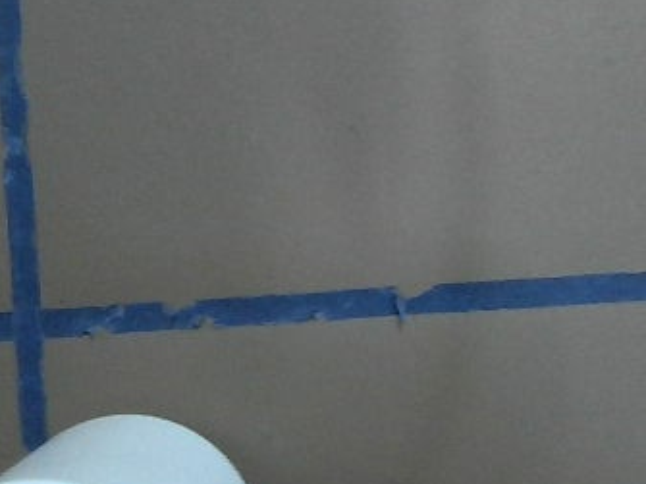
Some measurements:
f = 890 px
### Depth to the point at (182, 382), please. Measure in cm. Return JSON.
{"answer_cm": 30.9}

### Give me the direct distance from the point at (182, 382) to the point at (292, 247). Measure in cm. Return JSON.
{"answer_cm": 5.9}

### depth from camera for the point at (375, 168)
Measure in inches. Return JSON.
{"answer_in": 11.8}

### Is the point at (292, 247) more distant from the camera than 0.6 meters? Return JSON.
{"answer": false}

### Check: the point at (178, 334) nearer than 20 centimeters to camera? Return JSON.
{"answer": false}

